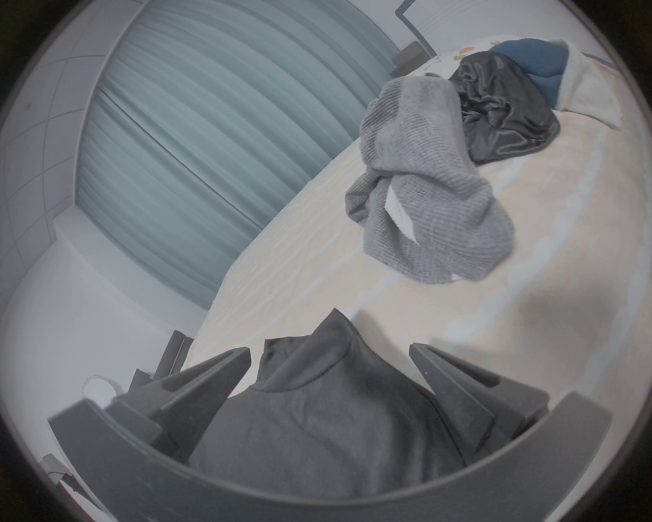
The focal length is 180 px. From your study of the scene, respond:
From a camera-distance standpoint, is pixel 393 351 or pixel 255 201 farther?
pixel 255 201

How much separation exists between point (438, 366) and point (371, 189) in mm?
206

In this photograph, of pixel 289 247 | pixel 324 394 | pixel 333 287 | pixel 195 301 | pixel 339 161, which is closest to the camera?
pixel 324 394

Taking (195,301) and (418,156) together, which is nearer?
(418,156)

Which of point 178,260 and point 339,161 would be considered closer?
point 339,161

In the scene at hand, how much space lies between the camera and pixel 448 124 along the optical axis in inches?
4.10

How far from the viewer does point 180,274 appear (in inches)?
63.50

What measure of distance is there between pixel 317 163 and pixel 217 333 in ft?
3.718

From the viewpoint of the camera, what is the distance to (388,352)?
0.120 m

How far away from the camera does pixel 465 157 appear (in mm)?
106

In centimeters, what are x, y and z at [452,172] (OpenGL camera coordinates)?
(8.2, 5.7, -9.1)

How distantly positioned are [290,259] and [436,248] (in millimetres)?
307

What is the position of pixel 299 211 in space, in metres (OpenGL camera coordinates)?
(-0.095, 0.179, -0.620)

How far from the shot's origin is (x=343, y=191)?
402 mm

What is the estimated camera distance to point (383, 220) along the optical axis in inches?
6.27

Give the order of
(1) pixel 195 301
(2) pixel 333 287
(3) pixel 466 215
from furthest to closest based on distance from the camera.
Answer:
(1) pixel 195 301 → (2) pixel 333 287 → (3) pixel 466 215

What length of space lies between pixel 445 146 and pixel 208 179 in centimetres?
143.1

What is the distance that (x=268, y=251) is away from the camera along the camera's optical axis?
0.585 metres

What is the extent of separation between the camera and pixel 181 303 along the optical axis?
6.043 ft

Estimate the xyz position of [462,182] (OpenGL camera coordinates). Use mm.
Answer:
(88, 50, -90)

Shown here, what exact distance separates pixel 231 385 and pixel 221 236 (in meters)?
1.551

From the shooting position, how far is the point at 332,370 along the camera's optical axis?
127 mm

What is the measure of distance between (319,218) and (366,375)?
0.350 m
